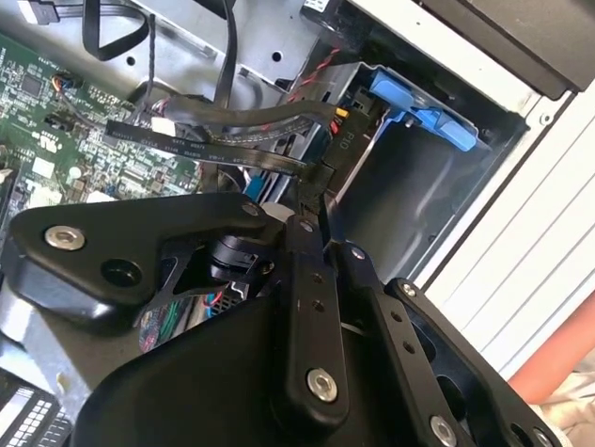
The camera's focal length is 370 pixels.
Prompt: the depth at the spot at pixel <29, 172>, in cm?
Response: 27.3 cm

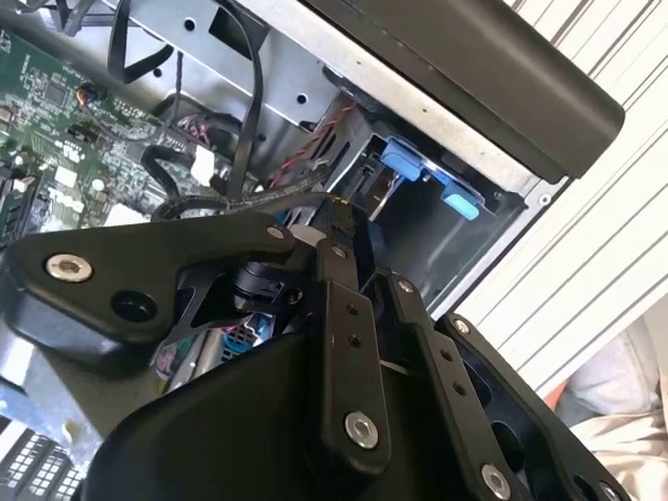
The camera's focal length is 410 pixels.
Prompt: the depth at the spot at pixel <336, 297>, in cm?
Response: 9.3 cm

